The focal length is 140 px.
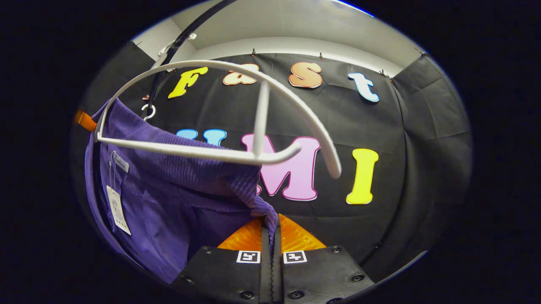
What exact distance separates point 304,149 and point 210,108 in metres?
0.53

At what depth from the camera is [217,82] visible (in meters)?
0.66

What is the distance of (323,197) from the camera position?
0.52m

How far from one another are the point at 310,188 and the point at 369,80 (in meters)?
0.92

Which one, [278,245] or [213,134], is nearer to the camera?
[278,245]

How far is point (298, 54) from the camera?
68.4 centimetres

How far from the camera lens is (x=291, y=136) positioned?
0.58m

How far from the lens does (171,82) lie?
0.70m

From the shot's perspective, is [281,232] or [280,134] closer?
[281,232]

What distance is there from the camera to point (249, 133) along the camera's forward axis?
597mm

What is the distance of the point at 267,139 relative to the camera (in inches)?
23.02

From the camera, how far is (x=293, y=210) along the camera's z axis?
51.4cm

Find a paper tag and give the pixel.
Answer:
(117, 209)

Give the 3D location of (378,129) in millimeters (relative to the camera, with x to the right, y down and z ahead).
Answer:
(581, -160, 555)

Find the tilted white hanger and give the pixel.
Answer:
[219,126]

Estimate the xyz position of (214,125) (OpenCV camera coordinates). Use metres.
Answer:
(-0.278, -0.166, 0.613)

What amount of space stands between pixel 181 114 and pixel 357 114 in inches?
38.91

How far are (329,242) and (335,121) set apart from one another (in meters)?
0.66

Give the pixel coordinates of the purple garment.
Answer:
[177, 194]
